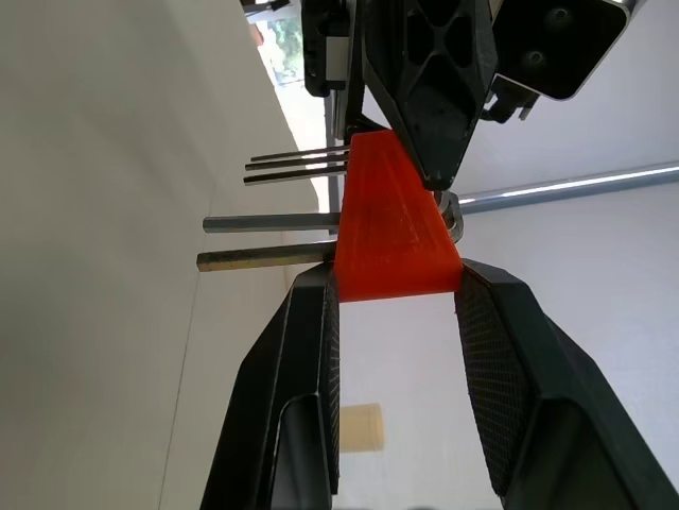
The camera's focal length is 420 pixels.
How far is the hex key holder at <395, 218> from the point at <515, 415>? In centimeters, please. Approximately 5.0 cm
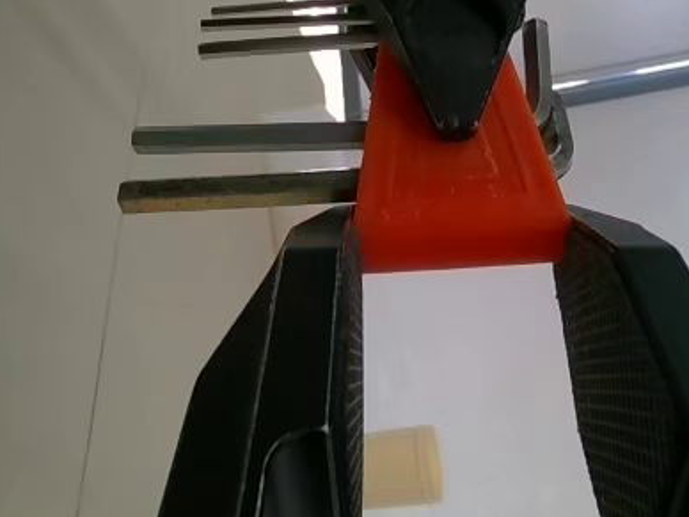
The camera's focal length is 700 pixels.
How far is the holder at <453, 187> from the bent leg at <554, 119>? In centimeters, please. Approximately 4.9 cm
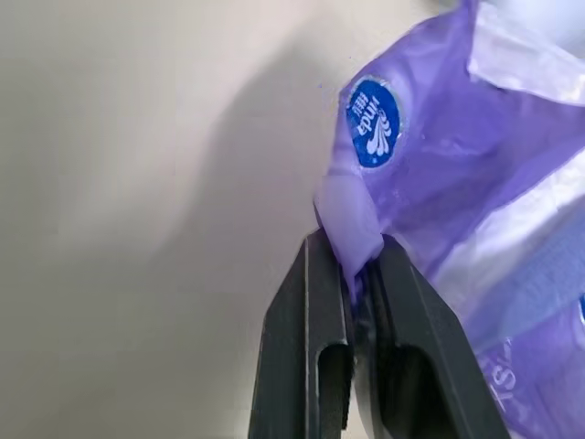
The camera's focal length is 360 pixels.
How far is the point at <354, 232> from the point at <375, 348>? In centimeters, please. Approximately 2.2 cm
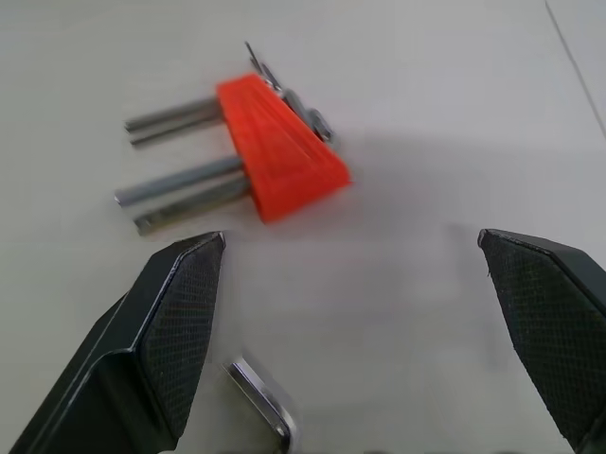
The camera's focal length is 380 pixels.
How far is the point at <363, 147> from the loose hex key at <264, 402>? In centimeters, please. Approximately 8.9 cm
